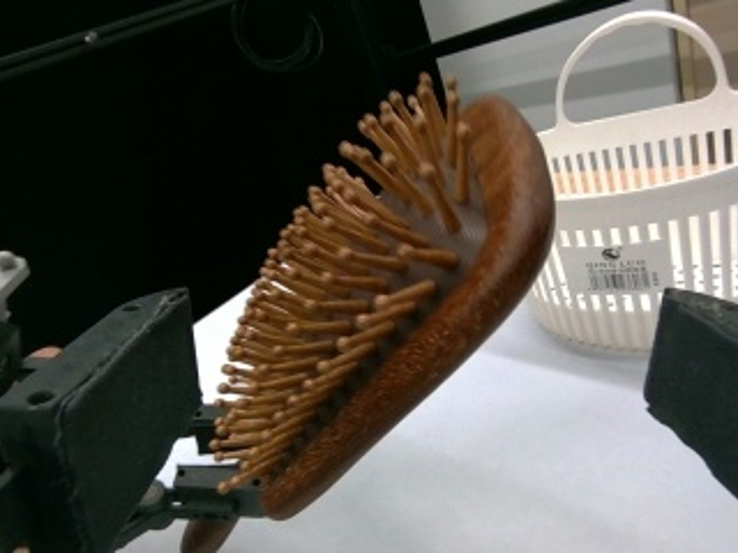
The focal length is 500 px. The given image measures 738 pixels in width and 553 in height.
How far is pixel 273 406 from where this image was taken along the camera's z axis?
4.95 inches

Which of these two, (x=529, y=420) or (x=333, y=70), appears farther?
(x=333, y=70)

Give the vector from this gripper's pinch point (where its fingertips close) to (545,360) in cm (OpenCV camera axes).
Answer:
(9.4, 4.3, 18.3)

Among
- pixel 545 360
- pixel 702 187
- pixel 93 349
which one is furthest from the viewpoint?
pixel 545 360

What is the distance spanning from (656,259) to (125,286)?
50.62 inches

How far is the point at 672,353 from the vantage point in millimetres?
88

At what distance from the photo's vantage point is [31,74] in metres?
1.067

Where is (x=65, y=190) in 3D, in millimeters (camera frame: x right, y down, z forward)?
(-699, -200, 1156)

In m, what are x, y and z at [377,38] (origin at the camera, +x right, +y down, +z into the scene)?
(0.024, -0.690, 1.444)

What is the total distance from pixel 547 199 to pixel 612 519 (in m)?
0.165

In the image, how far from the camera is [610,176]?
0.324m

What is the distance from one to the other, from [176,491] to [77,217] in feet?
3.962

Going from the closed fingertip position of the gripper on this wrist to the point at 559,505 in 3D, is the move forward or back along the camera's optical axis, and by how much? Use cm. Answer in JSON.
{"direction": "forward", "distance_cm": 10.4}

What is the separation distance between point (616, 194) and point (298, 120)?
4.558 ft

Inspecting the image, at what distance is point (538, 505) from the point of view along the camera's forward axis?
0.720 feet

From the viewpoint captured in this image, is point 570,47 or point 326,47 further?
point 326,47

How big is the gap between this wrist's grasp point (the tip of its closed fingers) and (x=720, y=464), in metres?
0.062

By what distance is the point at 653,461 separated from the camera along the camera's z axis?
0.710 feet

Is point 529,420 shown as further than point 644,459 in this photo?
Yes

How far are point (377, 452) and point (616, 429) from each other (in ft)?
0.411

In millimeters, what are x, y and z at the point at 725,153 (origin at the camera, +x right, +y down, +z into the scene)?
(205, -71, 284)

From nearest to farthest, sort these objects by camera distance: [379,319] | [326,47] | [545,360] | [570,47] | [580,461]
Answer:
[379,319] → [580,461] → [545,360] → [570,47] → [326,47]

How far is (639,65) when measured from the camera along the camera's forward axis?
1.282 m

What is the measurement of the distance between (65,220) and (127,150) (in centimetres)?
21.9

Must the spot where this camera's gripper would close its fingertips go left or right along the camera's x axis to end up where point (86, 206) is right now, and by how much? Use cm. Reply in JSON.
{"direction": "left", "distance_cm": 68.1}

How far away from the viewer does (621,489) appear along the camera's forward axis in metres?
0.211

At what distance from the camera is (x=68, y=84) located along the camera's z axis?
1117mm
